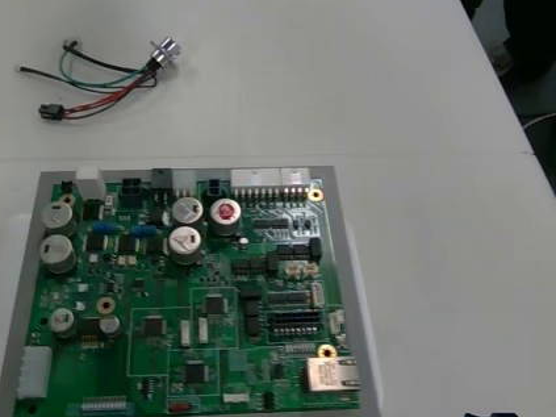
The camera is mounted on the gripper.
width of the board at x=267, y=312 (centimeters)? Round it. Approx. 17 centimeters.
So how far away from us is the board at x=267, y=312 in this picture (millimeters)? Approx. 281 millimeters.
